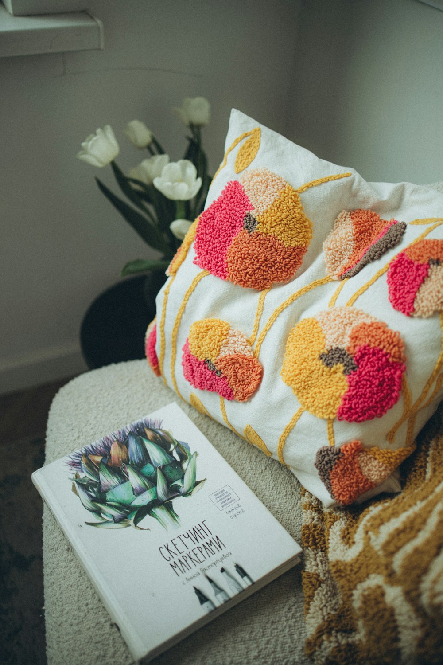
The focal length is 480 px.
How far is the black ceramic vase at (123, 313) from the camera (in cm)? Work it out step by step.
Opposite edges: (163, 271), (90, 369)
True size ≈ 28.5 cm
Size in the image = √((163 - 90)² + (369 - 271)²) = 122 px
Depth = focal length × true size / size in the image = 480 × 28.5 / 122 = 112.1 cm
